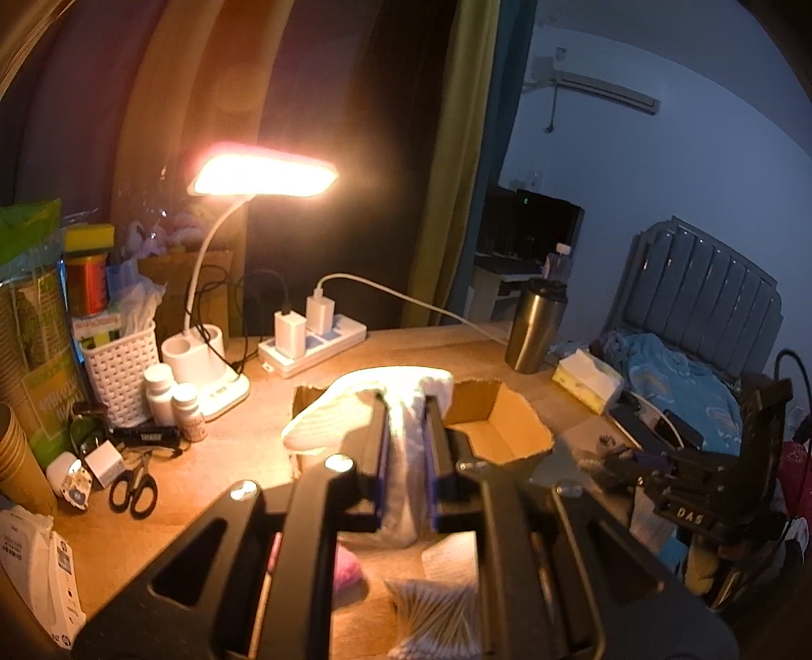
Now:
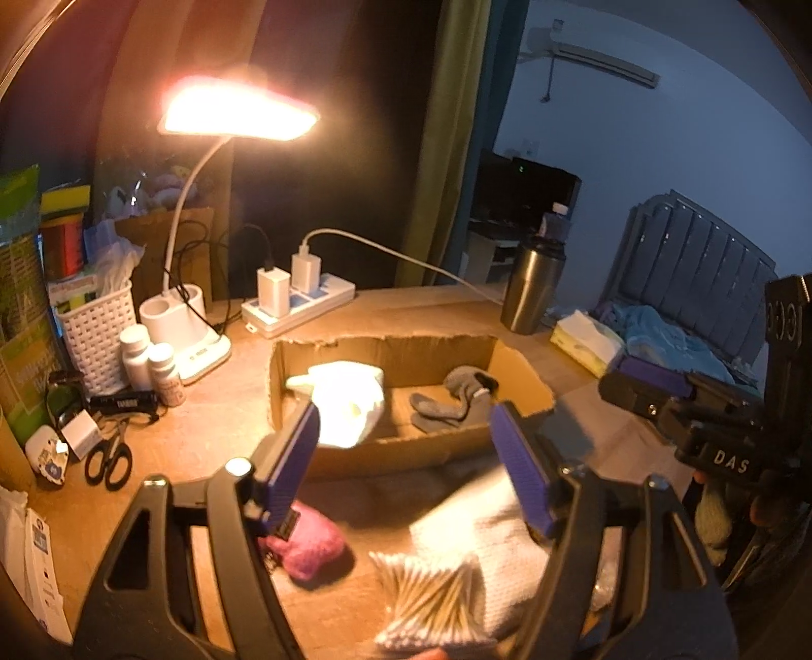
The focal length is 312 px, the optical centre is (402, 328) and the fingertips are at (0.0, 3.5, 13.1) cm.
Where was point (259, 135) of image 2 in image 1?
[282, 193]
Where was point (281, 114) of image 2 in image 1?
[304, 174]
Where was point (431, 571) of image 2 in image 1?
[440, 594]
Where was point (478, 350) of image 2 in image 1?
[483, 392]
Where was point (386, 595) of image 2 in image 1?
[399, 615]
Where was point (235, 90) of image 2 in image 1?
[263, 159]
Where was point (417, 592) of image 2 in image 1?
[428, 611]
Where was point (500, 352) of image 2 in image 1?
[503, 394]
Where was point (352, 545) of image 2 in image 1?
[368, 572]
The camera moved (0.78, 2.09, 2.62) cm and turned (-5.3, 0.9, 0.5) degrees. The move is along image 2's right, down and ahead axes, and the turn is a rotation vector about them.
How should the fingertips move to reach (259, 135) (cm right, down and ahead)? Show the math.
Same point in image 1: (282, 193)
Lens distortion: too large to triangulate
Estimated depth: about 20.6 cm
Right of the camera: about -12.2 cm
Down from the camera: about -16.3 cm
Offset = (right, down, depth) - fingertips = (-12.2, -16.3, 20.6) - (0.0, 3.5, 13.1) = (-12.2, -19.8, 7.5) cm
Would closing now pinch that exact spot? no
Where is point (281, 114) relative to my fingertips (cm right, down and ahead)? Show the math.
Same point in image 1: (304, 174)
Lens distortion: too large to triangulate
Estimated depth: about 19.8 cm
Right of the camera: about -10.0 cm
Down from the camera: about -17.5 cm
Offset = (right, down, depth) - fingertips = (-10.0, -17.5, 19.8) - (0.0, 3.5, 13.1) = (-10.0, -21.0, 6.7) cm
Would closing now pinch that exact spot? no
